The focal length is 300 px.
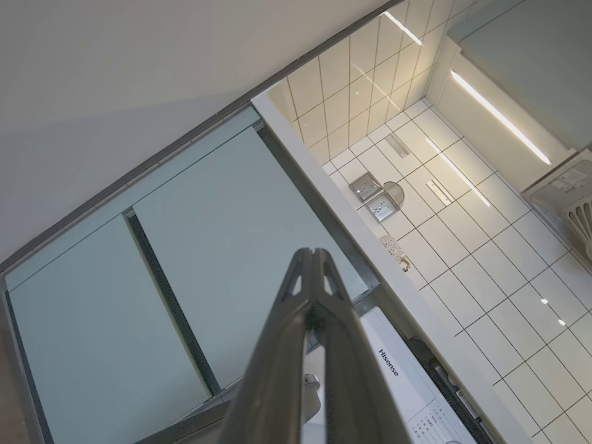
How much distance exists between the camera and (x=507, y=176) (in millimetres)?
878

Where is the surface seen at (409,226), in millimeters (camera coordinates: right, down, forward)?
(357, 15, 936)

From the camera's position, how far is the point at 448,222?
0.913 m

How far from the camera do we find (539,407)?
748 mm

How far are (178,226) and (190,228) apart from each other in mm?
34

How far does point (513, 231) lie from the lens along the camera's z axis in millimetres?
867

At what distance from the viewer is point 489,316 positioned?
2.705ft

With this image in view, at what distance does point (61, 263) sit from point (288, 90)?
2.329 feet

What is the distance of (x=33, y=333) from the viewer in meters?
0.738

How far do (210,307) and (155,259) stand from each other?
0.593 feet

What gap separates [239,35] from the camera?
24.27 inches

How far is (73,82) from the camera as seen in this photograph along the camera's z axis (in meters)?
0.555

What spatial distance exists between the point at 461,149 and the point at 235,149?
28.79 inches

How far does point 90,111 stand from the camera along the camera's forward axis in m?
0.614

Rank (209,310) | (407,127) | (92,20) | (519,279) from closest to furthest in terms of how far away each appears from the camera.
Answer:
(92,20)
(209,310)
(519,279)
(407,127)

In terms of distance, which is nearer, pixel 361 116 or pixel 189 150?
pixel 189 150

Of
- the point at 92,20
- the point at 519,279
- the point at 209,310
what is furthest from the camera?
the point at 519,279

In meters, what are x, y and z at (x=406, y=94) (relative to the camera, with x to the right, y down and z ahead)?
(0.373, -0.428, 0.985)

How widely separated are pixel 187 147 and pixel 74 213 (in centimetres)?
33.4

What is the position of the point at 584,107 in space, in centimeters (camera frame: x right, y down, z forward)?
(67.2, -26.6, 63.4)

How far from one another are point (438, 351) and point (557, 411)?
58.9cm

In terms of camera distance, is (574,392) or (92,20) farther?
(574,392)
